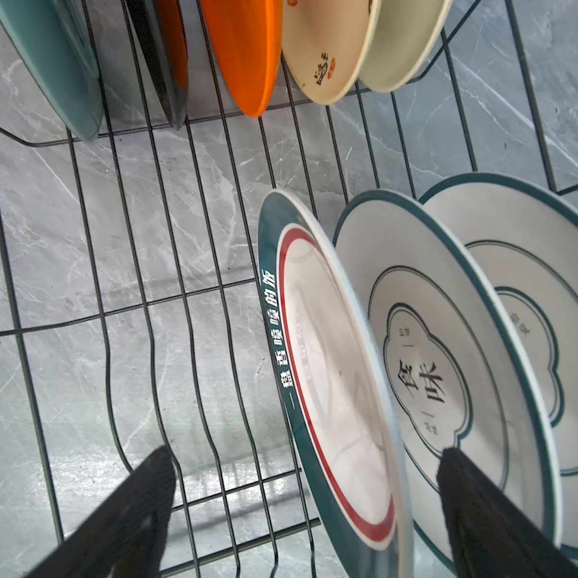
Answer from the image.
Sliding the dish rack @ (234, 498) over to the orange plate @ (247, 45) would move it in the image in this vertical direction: up.
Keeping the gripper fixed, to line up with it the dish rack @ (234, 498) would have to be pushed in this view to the right.
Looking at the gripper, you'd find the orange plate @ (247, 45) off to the left in this shot.
